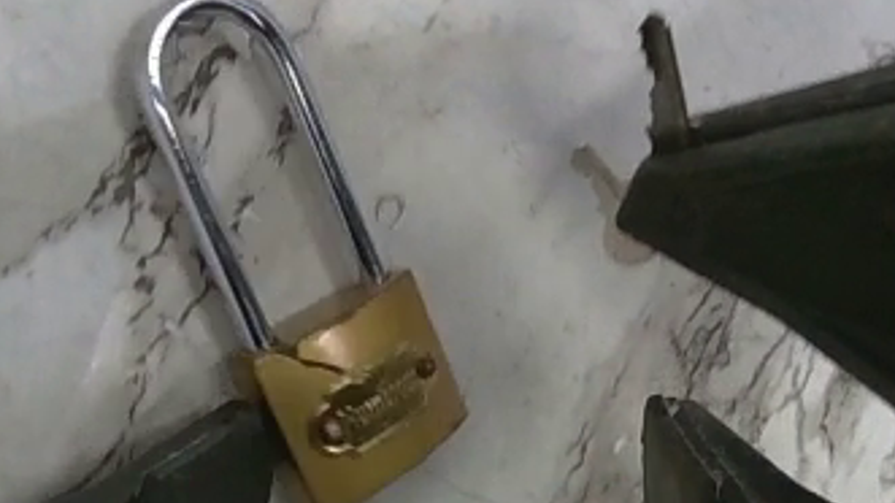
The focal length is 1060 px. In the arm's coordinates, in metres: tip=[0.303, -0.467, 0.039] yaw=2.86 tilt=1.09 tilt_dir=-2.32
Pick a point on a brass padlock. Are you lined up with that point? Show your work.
Brass padlock: at (358, 385)
Going straight down, the gripper lands at: (408, 417)
Error right in the image ≈ -0.009 m
Error up in the image ≈ 0.006 m
Image right, in the arm's axes = (cos(yaw), sin(yaw)) = (cos(2.86), sin(2.86)) = (-0.961, 0.278)
Image up, in the arm's axes = (-sin(yaw), cos(yaw)) = (-0.278, -0.961)
Move = error right * image right + error up * image up = -0.009 * (-0.961, 0.278) + 0.006 * (-0.278, -0.961) = (0.007, -0.008) m
New position = tip + move = (0.303, -0.467) + (0.007, -0.008) = (0.310, -0.475) m
Length of the move = sqrt(0.007^2 + (-0.008)^2) = 0.011 m
Lined up (within 0.02 m)? 0.011 < 0.02, so yes
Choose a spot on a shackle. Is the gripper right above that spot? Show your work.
Shackle: at (206, 6)
Going straight down, the gripper lands at: (408, 417)
Error right in the image ≈ -0.027 m
Error up in the image ≈ 0.059 m
Image right, in the arm's axes = (cos(yaw), sin(yaw)) = (cos(2.86), sin(2.86)) = (-0.961, 0.278)
Image up, in the arm's axes = (-sin(yaw), cos(yaw)) = (-0.278, -0.961)
Move = error right * image right + error up * image up = -0.027 * (-0.961, 0.278) + 0.059 * (-0.278, -0.961) = (0.010, -0.064) m
New position = tip + move = (0.303, -0.467) + (0.010, -0.064) = (0.313, -0.531) m
Length of the move = sqrt(0.010^2 + (-0.064)^2) = 0.065 m
Lined up (within 0.02 m)? 0.065 >= 0.02, so no
